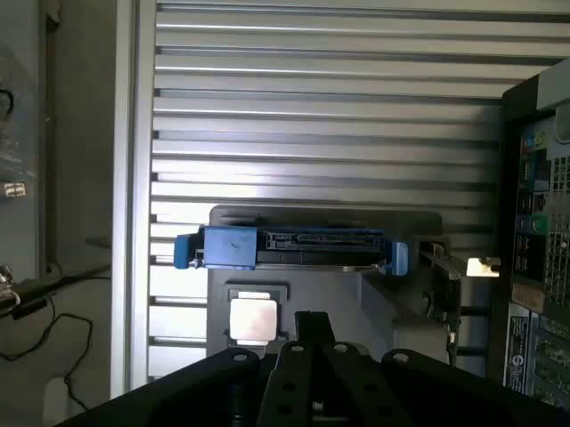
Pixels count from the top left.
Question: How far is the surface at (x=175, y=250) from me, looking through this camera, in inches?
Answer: 6.7 inches or so.

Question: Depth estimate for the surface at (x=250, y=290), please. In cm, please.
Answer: Looks like 31.8 centimetres.

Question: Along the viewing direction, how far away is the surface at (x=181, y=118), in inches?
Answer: I'd estimate 13.2 inches.

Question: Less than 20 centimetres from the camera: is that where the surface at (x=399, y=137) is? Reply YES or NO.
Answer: NO

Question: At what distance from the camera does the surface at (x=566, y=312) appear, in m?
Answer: Roughly 0.250 metres.

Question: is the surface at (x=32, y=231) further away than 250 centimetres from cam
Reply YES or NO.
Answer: NO

